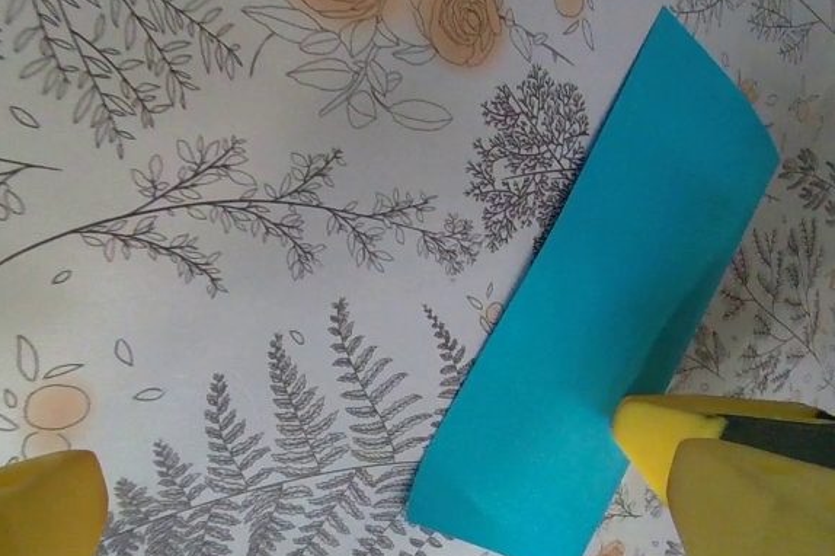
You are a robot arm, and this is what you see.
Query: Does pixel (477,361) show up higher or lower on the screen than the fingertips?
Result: In the picture, pixel (477,361) appears higher than the fingertips.
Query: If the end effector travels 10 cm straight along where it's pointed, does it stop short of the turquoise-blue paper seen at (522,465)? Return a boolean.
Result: False
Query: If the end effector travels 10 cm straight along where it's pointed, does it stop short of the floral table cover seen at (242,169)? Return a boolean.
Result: False
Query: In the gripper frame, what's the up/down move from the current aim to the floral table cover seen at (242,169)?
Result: Move 3.3 cm up.
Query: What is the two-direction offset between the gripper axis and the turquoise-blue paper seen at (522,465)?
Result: The gripper should go 5.0 cm to the right and 7.8 cm down.
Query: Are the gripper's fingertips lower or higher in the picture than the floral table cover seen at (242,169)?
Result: The gripper's fingertips are lower in the picture.
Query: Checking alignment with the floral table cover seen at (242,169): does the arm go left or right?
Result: That's left.
